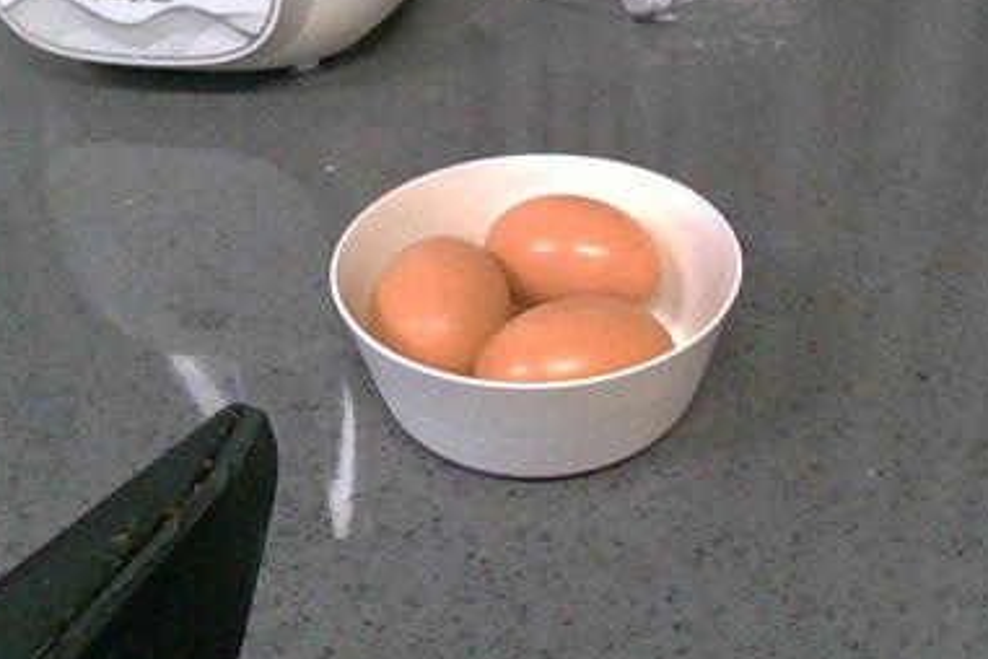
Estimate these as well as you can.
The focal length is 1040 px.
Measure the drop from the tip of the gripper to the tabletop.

14.6 centimeters

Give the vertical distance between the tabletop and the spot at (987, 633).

0.0 centimeters

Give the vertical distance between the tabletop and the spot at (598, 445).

1.7 centimeters

